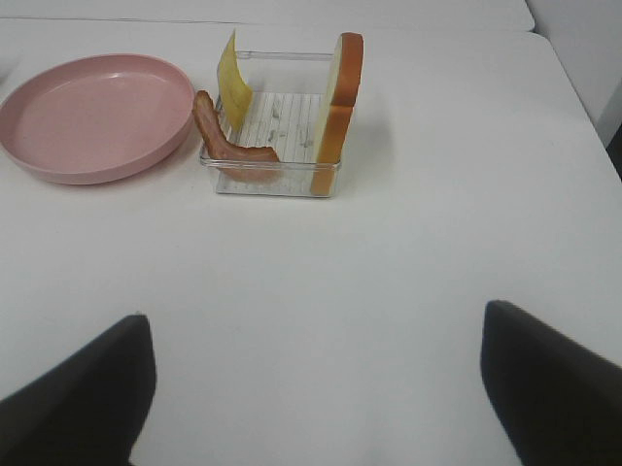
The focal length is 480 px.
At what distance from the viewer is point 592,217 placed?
45.7 cm

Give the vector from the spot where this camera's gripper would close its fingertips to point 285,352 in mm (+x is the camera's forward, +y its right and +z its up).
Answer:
(250, -20, -73)

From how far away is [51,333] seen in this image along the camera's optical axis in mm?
383

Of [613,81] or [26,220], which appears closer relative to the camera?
[26,220]

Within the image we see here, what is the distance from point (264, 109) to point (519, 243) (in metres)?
0.31

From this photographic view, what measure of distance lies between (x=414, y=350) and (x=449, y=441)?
66 mm

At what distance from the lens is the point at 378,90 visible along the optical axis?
23.24 inches

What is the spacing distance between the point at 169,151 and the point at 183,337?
21.1cm

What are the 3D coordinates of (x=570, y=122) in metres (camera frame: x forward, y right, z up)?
(0.547, 0.289, 0.104)

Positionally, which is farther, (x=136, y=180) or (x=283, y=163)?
(x=136, y=180)

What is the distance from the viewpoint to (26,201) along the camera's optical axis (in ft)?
1.56

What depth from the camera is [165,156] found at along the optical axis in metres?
0.52

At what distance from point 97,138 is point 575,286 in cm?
48.7

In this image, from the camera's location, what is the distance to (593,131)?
536mm

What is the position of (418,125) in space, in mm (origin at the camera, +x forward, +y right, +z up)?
(547, 121, 101)

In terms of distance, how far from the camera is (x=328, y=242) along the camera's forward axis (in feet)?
1.45

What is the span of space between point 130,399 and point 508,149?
1.626 feet

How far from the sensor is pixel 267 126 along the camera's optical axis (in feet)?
1.80

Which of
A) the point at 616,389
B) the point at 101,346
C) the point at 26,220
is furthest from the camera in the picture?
the point at 26,220

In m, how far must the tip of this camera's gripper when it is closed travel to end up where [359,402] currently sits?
0.25

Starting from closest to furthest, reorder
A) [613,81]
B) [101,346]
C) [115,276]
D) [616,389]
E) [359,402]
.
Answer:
[616,389], [101,346], [359,402], [115,276], [613,81]

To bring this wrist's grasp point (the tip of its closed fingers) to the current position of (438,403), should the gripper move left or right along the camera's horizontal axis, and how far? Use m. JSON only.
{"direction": "right", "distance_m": 0.090}

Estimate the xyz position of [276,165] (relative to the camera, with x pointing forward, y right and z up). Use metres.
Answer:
(0.443, -0.032, 0.046)

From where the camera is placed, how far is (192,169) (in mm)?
505

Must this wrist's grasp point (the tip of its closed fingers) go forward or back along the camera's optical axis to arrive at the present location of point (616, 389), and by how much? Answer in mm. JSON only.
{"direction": "back", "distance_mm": 42}

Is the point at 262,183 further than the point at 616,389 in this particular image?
Yes

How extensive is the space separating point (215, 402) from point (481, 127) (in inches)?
15.65
